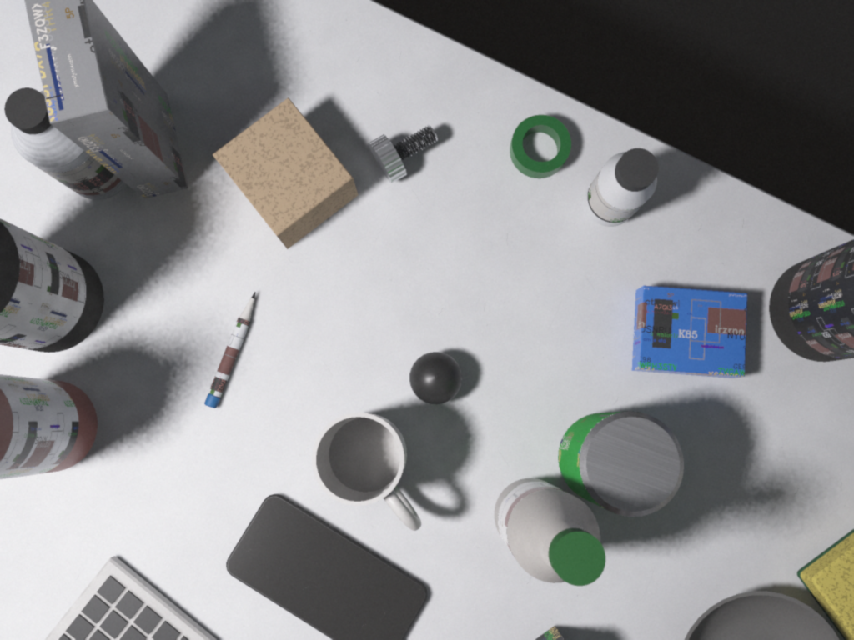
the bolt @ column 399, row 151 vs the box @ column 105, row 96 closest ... box
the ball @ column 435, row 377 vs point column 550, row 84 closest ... ball @ column 435, row 377
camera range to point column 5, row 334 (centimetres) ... 62.1
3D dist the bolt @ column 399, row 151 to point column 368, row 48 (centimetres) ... 10.7
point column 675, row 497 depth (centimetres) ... 72.3
